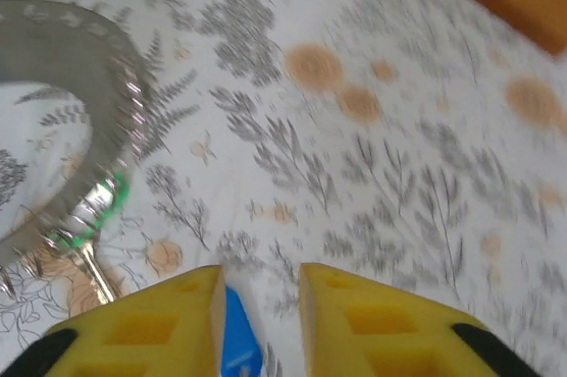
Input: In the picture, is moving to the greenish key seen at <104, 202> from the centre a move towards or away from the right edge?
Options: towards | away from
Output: away from
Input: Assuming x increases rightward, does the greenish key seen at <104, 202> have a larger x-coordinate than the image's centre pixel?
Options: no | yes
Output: no
